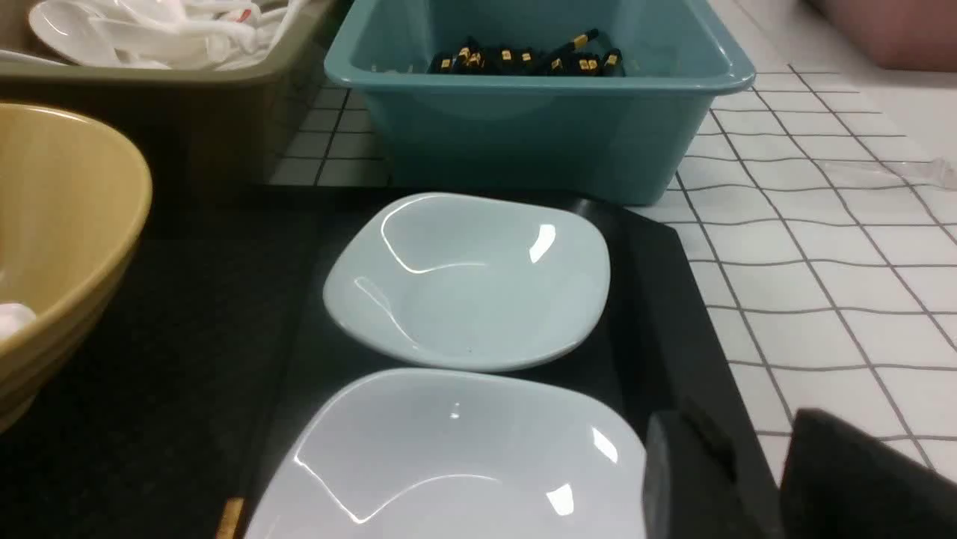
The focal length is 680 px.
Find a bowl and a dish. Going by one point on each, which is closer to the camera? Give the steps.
Bowl: at (466, 287), depth ≈ 34.4 cm
Dish: at (439, 454), depth ≈ 26.0 cm
Depths: 26.0 < 34.4
Answer: dish
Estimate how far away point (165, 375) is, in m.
0.302
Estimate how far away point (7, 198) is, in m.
0.308
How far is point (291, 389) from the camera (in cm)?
29.4
